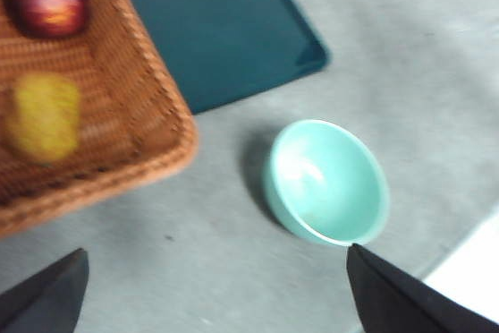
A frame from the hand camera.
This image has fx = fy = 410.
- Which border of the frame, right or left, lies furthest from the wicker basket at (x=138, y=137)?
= right
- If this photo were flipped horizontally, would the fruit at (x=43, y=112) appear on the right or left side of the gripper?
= right
